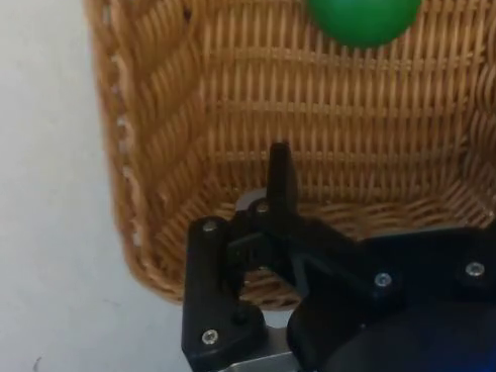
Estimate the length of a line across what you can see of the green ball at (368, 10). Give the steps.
Physical size ≈ 4.3 cm
Opposite edges: (308, 10), (418, 10)
Size in the image = 418 - 308 = 110 px
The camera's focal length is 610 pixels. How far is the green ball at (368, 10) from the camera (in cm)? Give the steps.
Distance = focal length * physical size / size in the image = 610 * 4.3 / 110 = 23.8 cm
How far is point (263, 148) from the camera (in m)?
0.298
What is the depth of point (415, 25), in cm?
26.7
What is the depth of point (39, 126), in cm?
29.9
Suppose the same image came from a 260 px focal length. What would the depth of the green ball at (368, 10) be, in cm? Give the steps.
Distance = focal length * physical size / size in the image = 260 * 4.3 / 110 = 10.2 cm
